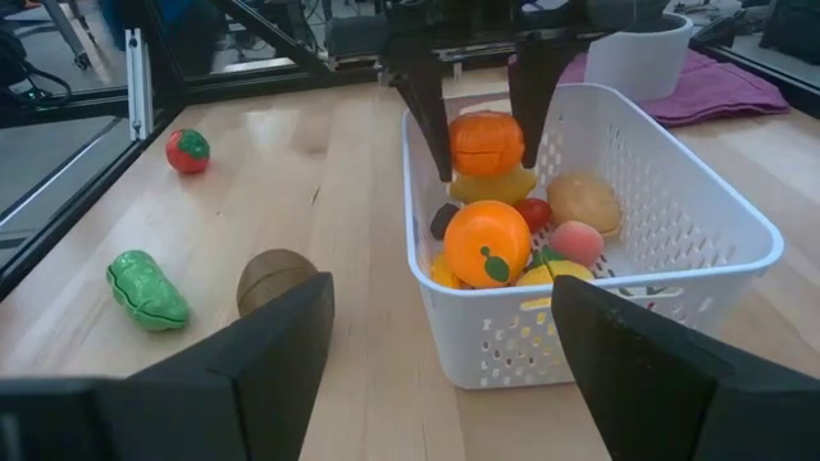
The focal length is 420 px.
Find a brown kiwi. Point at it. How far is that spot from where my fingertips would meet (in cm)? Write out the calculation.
Where the fingertips would meet: pixel (448, 299), depth ≈ 10.9 cm
Brown kiwi: pixel (277, 269), depth ≈ 23.9 cm
Forward = object depth - fingertip depth = 23.9 - 10.9 = 13.0 cm
Right of the fingertips ≈ -8.5 cm
Down from the fingertips ≈ 0.5 cm
Total distance = sqrt(forward^2 + right^2 + down^2) = sqrt(13.0^2 + (-8.5)^2 + 0.5^2) = 15.5 cm
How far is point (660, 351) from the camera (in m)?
0.069
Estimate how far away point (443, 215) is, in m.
0.318
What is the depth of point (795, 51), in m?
2.615
